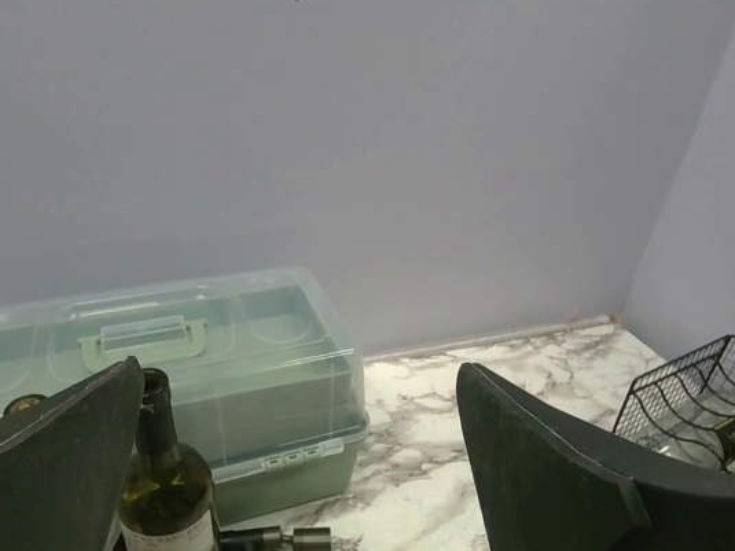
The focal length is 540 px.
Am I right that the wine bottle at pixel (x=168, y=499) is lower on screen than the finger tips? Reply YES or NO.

YES.

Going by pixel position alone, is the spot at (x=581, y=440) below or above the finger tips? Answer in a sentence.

In the image, the spot at (x=581, y=440) is below the finger tips.

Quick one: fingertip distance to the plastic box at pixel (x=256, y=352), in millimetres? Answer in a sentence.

The plastic box at pixel (x=256, y=352) sits 369 millimetres from the gripper's fingertips.

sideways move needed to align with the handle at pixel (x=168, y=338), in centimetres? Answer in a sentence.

The sideways correction needed to align the end effector with the handle at pixel (x=168, y=338) is 14.4 centimetres left.

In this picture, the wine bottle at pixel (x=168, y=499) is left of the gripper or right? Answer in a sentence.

Relative to the end effector, the wine bottle at pixel (x=168, y=499) falls on the left.

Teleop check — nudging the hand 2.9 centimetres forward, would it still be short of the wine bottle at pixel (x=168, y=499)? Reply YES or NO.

YES.

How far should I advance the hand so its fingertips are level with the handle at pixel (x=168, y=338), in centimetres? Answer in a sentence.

The approach-axis offset between the TCP and the handle at pixel (x=168, y=338) is 23.2 centimetres.

